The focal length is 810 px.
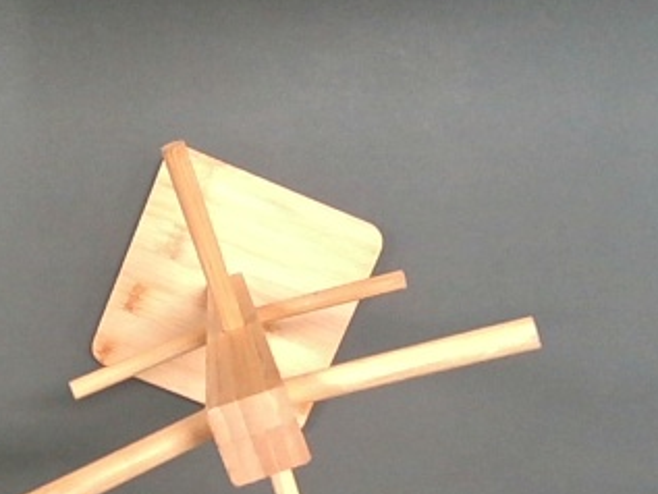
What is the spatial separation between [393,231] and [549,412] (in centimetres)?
17.5

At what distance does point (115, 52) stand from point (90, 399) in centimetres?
24.1

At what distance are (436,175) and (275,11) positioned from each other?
0.156 metres

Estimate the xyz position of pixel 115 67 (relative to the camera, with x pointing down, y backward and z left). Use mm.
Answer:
(-121, -546, 145)

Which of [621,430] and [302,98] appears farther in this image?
[621,430]

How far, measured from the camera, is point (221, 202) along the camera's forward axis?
553mm

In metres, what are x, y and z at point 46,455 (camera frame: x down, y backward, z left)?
(0.150, -0.549, 0.204)

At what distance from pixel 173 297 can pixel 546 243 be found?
264 millimetres

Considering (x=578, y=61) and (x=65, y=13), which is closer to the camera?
(x=65, y=13)

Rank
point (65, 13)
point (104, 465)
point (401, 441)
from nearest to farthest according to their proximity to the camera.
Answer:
point (104, 465) < point (65, 13) < point (401, 441)

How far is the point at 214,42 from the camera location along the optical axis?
1.821 feet

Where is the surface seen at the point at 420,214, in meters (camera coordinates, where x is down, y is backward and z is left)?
(-0.021, -0.580, -0.061)

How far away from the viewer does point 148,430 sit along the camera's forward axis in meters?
0.559

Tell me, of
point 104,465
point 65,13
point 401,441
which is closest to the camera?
point 104,465

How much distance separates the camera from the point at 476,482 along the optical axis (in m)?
0.595

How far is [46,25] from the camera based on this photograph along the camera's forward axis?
538mm

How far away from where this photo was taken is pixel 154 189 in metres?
0.545

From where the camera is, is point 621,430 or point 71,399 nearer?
point 71,399

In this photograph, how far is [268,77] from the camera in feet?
1.841

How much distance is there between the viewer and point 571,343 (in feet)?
1.969

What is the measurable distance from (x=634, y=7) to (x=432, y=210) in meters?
0.188

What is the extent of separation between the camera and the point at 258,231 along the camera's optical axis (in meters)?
0.557

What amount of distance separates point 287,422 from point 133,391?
356 mm
